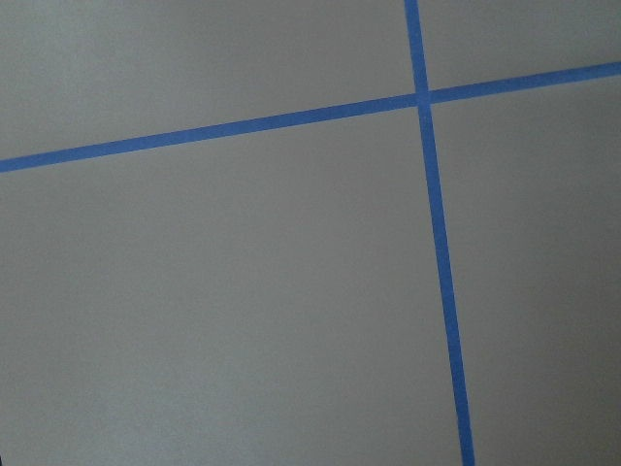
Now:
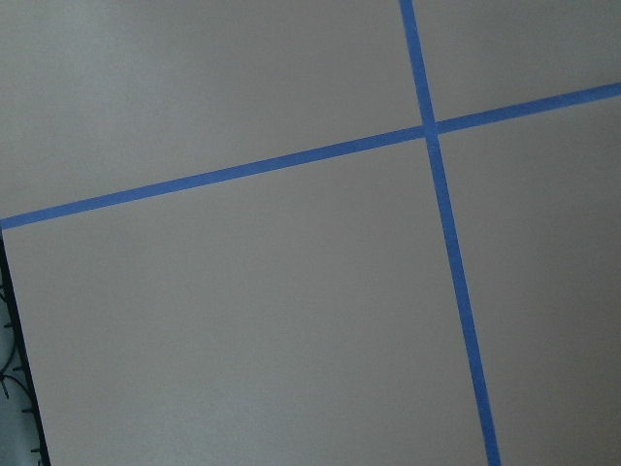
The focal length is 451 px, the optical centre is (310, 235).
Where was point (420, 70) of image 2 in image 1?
[416, 34]
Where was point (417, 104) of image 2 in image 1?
[411, 70]
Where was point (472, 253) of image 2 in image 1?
[458, 231]
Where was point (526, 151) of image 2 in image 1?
[519, 128]
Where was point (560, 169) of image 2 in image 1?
[552, 148]
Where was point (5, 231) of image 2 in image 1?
out of view
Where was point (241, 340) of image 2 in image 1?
[211, 312]
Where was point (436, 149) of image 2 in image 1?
[427, 119]
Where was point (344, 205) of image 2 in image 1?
[329, 173]
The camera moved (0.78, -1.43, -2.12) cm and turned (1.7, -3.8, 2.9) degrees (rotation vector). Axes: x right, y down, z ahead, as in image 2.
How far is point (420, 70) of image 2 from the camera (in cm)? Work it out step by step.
Match in image 1: (416, 34)
Lens distortion: small
Without the rotation = (416, 34) rotated by (-1.7, 3.8, -2.9) degrees = (436, 41)
Parallax in y = 41 - 70 = -29 px
Pixels from centre = 41 - 235 = -194 px
Depth = (focal length * move down - pixels from centre * move ahead) / parallax = (451 * (-1.43) - (-194) * (-2.12)) / (-29) = (-644.93 - 411.28) / (-29) = -1056.21 / (-29) = 36.4 cm
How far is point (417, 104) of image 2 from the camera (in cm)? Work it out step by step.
Match in image 1: (411, 70)
Lens distortion: small
Without the rotation = (411, 70) rotated by (-1.7, 3.8, -2.9) degrees = (433, 77)
Parallax in y = 77 - 104 = -27 px
Pixels from centre = 77 - 235 = -158 px
Depth = (focal length * move down - pixels from centre * move ahead) / parallax = (451 * (-1.43) - (-158) * (-2.12)) / (-27) = (-644.93 - 334.96) / (-27) = -979.89 / (-27) = 36.3 cm
